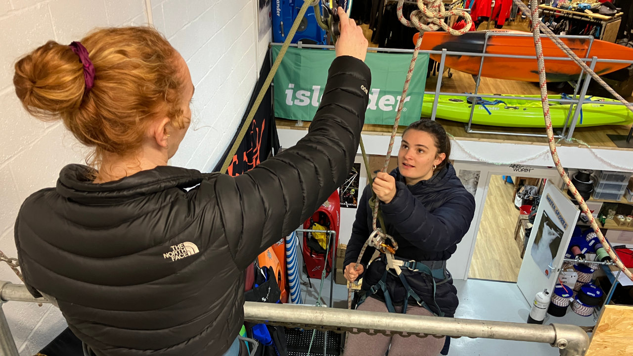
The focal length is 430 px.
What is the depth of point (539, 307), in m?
4.801
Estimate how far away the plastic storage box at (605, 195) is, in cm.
508.6
